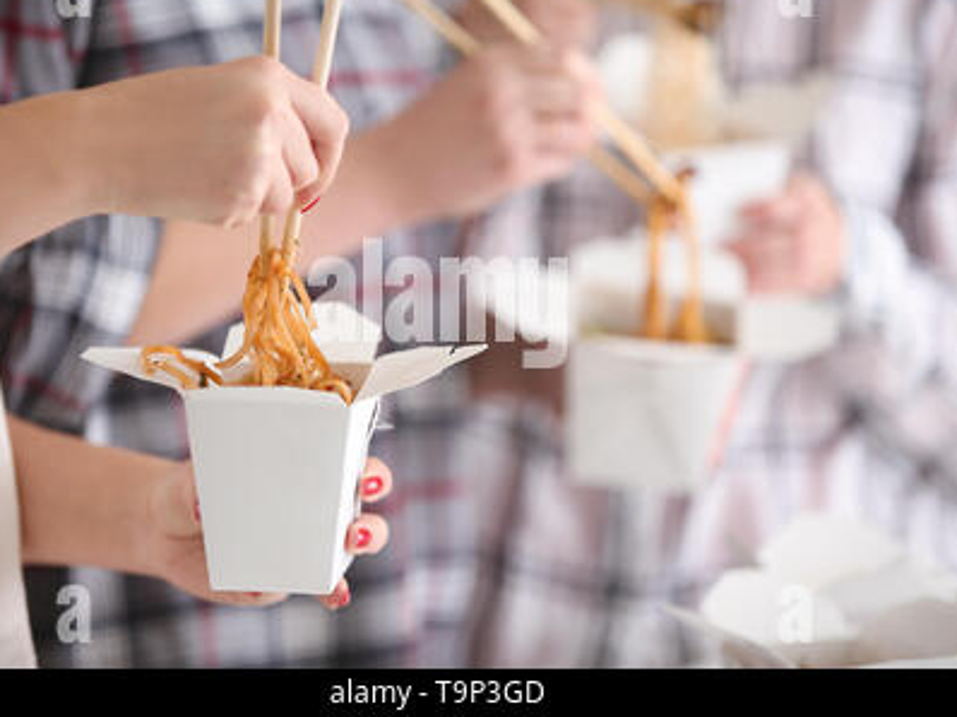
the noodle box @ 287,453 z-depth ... 68.3 centimetres.
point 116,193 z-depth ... 67.5 centimetres.
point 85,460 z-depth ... 88.5 centimetres.
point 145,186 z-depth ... 67.2 centimetres.
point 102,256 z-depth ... 94.4 centimetres.
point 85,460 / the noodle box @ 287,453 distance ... 24.3 centimetres.
